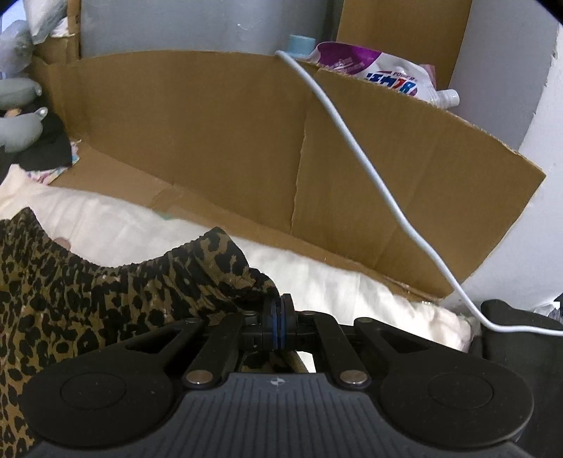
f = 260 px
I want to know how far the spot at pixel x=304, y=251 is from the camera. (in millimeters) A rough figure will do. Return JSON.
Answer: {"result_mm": 315}
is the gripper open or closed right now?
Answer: closed
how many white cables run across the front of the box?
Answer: there is one white cable.
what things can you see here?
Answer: cardboard box, patterned fabric, white cloth, purple and white package, white cable, black gripper
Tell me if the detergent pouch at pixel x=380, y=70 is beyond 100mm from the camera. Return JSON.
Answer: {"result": true}
